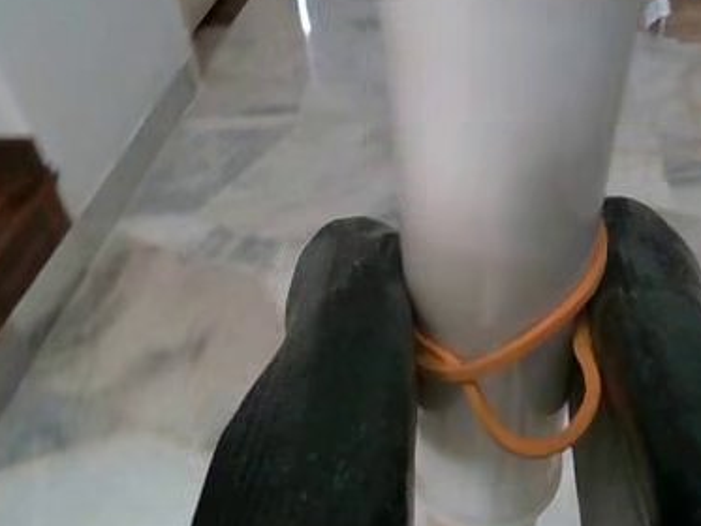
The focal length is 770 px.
Estimate the camera's range to the spot at (435,252).
approx. 75mm
What is the depth value of the spot at (478,327)?
approx. 77mm
Is it more than 1700mm from the camera to the spot at (19,389)?
no
Would you say the spot at (574,340) or the spot at (160,414) is farther from the camera?
the spot at (160,414)
